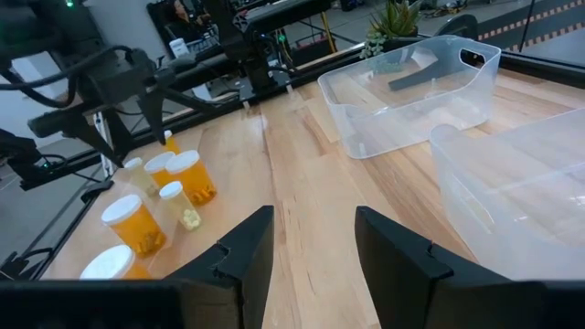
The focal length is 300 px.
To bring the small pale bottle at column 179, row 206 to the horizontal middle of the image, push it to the right.
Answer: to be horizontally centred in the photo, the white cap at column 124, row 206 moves right.
